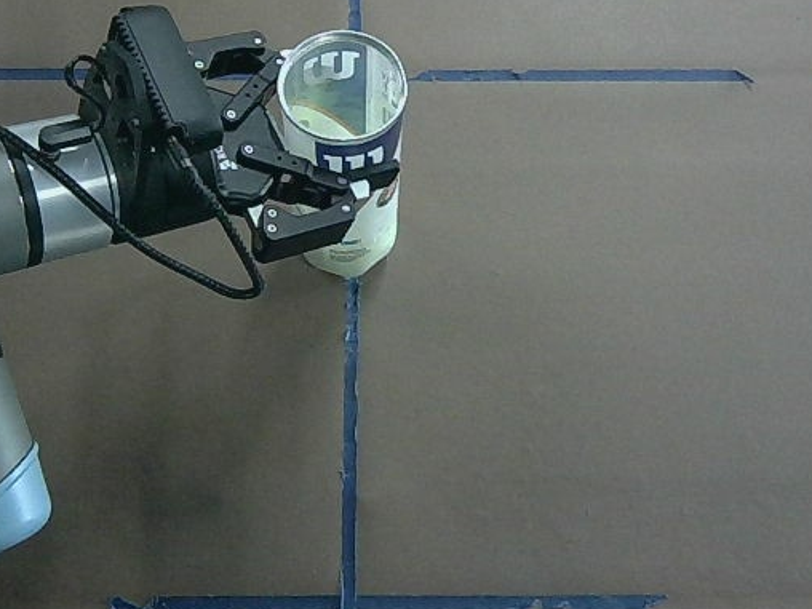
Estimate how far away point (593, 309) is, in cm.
82.8
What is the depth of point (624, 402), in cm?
80.7
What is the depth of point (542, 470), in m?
0.790
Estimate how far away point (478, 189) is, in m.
0.863
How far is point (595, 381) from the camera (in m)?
0.815
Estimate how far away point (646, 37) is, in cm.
90.8
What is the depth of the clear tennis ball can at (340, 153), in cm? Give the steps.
Real size ≈ 6.9 cm
Edges: (282, 153), (397, 153)
Apparent size = 397 − 282 = 115 px
Focal length ≈ 1120 px
Distance = focal length × real size / apparent size = 1120 × 6.9 / 115 = 67.2 cm
